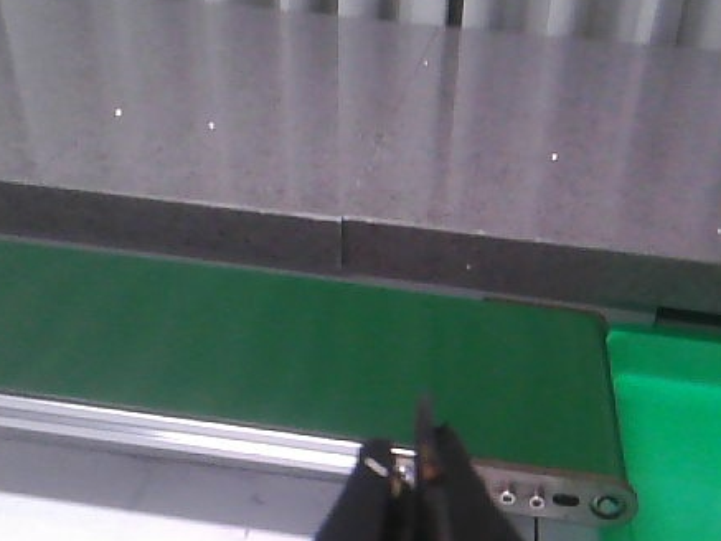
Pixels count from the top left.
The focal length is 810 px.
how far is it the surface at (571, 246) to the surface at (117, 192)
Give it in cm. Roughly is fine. roughly 32 centimeters
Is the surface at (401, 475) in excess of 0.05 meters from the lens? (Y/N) Y
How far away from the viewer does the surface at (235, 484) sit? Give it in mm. roughly 467 millimeters
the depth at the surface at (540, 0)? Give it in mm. roughly 1100 millimeters
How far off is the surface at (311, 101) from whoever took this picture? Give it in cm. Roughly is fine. roughly 79 centimeters
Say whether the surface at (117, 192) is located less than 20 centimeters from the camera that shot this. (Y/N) N
